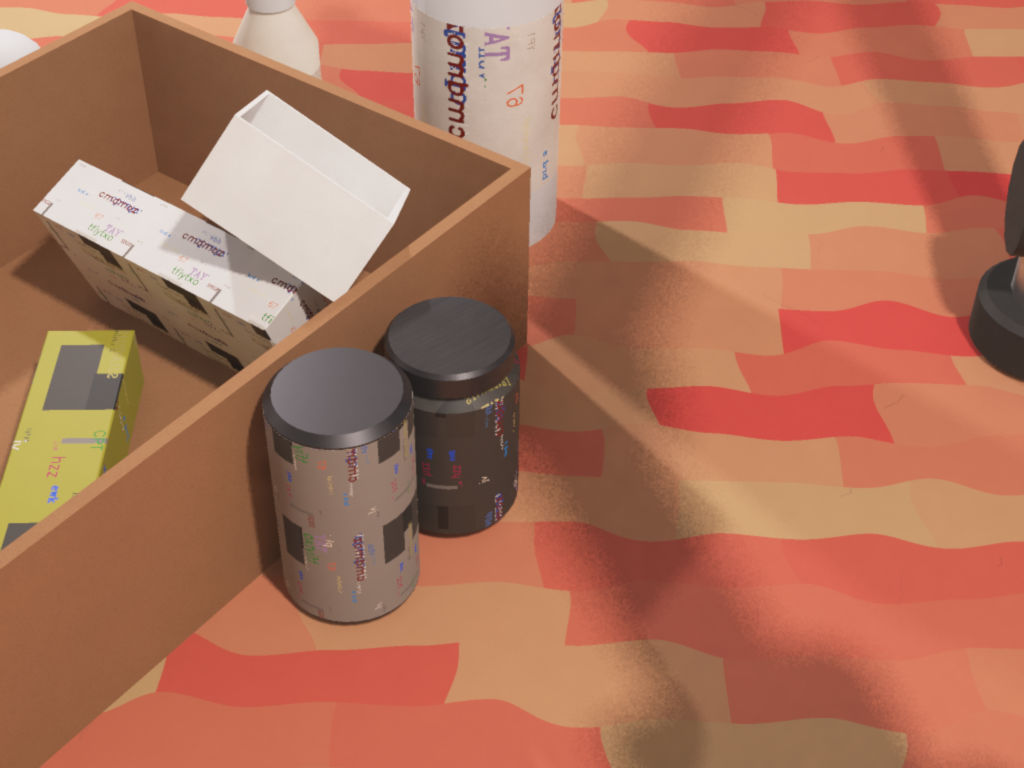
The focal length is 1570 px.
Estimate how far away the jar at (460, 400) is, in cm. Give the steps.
Real size ≈ 11.8 cm
Opposite edges: (439, 297), (486, 526)
Apparent size = √((486 - 439)² + (526 - 297)²) = 234 px
Distance from the camera = focal length · real size / apparent size = 1570 · 11.8 / 234 = 79.2 cm
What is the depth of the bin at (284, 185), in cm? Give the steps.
Real size ≈ 9.1 cm
Opposite edges: (218, 141), (376, 247)
Apparent size = √((376 - 218)² + (247 - 141)²) = 190 px
Distance from the camera = focal length · real size / apparent size = 1570 · 9.1 / 190 = 75.2 cm
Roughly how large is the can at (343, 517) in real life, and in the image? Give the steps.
Real size ≈ 13.2 cm
Opposite edges: (334, 348), (349, 622)
Apparent size = √((349 - 334)² + (622 - 348)²) = 274 px
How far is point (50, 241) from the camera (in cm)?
96.6
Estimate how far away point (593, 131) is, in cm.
107.3
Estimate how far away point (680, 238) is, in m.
0.981
